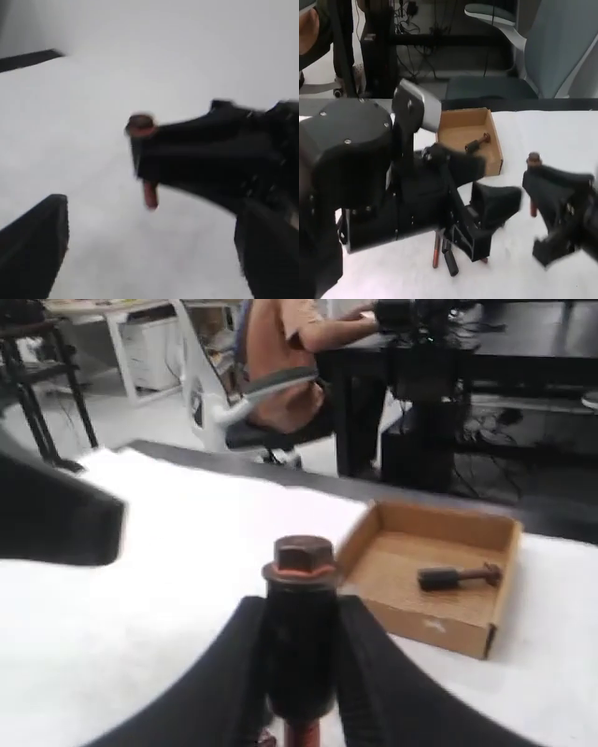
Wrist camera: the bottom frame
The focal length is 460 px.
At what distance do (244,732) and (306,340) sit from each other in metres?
1.339

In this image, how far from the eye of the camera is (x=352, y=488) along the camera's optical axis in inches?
25.67

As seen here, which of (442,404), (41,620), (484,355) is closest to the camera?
(41,620)

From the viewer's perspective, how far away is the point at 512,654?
1.238 feet

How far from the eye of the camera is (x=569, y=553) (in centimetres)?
48.0

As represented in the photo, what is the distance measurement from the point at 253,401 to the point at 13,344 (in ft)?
3.454

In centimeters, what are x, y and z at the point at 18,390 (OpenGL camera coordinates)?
(-117.1, 46.4, -191.2)

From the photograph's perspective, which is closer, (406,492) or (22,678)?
(22,678)

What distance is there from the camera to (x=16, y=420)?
2764mm

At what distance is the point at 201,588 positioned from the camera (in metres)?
0.481

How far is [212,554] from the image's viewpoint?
53.3 centimetres

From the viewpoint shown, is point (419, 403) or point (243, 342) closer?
point (243, 342)

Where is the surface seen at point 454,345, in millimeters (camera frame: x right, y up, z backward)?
(404, 417, -1220)

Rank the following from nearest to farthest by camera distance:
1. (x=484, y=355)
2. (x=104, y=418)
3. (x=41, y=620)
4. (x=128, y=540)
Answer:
(x=41, y=620) < (x=128, y=540) < (x=484, y=355) < (x=104, y=418)

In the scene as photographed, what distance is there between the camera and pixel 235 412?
1.491 meters

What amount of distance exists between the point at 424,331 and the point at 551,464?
1.063 m

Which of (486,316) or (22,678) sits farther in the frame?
(486,316)

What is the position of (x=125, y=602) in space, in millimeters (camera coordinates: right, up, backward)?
(-180, -102, -473)

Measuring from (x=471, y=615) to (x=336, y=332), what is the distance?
1064 millimetres

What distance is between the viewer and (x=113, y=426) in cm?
298.9

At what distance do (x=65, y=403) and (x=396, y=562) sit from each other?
3.237m

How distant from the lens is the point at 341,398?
1.430 metres

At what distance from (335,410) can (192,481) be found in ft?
2.762
